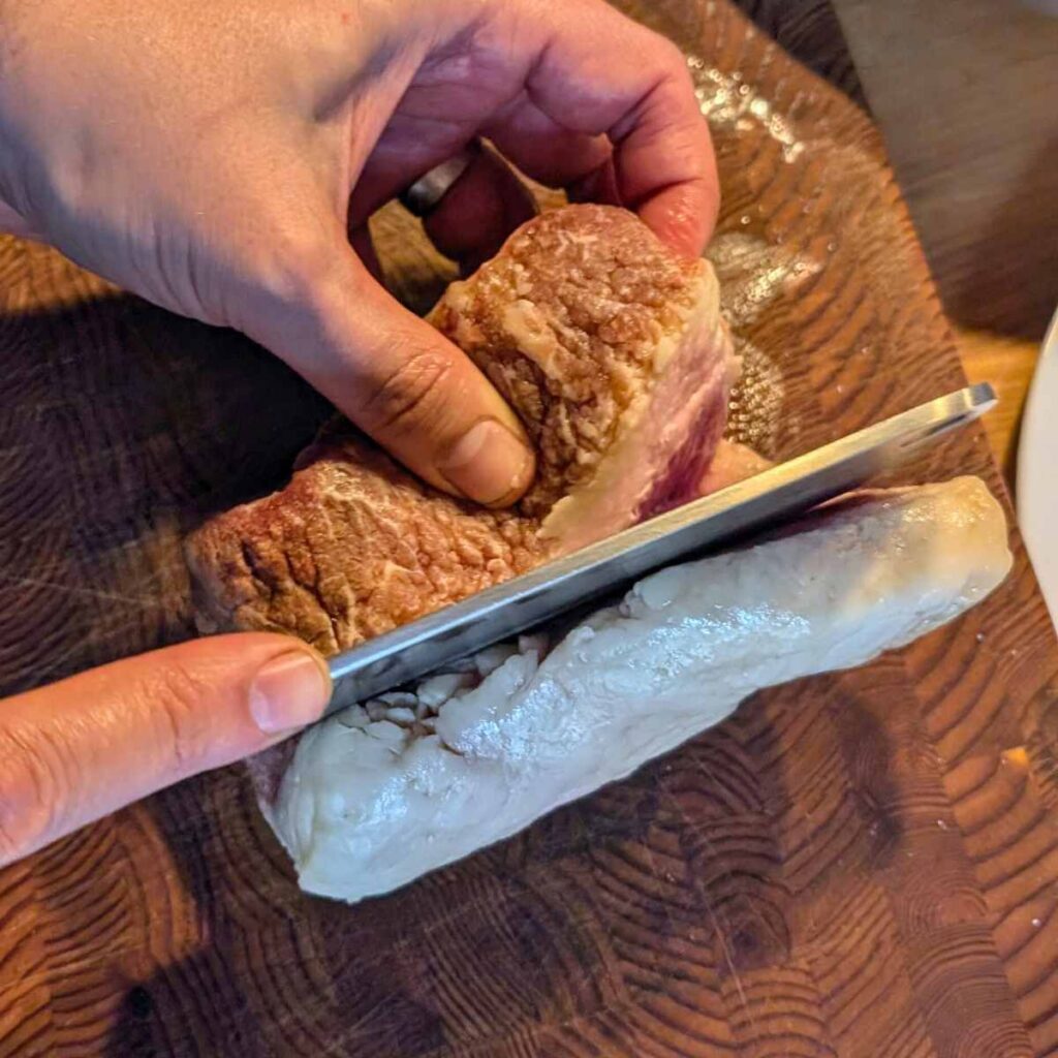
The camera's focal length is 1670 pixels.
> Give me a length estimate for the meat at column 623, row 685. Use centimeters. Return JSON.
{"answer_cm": 14.6}
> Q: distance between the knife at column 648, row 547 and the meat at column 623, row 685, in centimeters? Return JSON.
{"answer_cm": 3.1}
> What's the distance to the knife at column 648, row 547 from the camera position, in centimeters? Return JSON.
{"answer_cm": 29.1}
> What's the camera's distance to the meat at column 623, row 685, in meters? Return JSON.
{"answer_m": 0.309}
